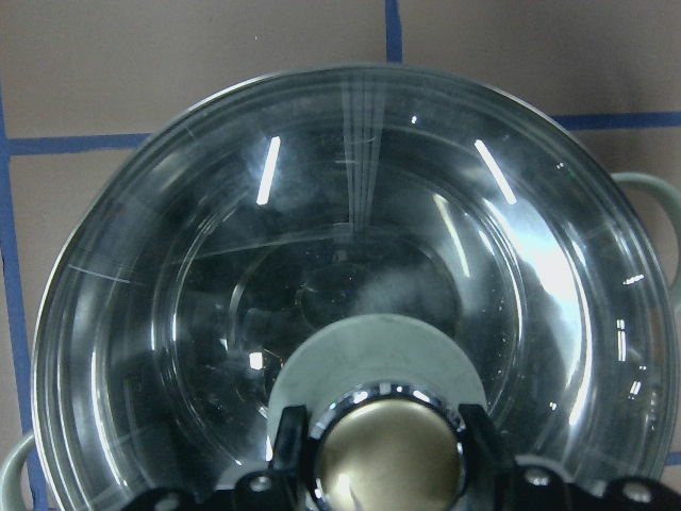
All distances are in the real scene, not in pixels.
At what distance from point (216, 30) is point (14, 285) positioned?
0.202m

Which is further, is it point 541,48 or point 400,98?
point 541,48

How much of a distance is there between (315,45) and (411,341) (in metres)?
0.217

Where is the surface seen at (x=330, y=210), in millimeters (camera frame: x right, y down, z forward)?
(-7, -20, 220)

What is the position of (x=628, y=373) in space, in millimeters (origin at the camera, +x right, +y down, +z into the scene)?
(114, 48, 198)

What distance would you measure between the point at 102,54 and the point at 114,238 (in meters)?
0.168

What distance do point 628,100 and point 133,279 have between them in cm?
31.4

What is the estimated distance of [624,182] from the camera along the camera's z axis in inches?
7.92

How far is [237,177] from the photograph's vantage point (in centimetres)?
20.3

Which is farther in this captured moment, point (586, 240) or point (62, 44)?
point (62, 44)

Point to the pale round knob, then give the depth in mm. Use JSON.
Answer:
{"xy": [389, 462], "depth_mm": 127}

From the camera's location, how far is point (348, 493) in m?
0.126

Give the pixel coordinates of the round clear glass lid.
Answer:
[351,224]

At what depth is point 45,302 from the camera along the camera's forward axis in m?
0.175

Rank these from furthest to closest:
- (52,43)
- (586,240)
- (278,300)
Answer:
(52,43), (278,300), (586,240)

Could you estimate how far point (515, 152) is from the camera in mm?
193

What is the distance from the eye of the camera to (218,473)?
0.744 feet

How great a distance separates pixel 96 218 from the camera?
0.179 meters

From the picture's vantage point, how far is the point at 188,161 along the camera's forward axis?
19.0 centimetres
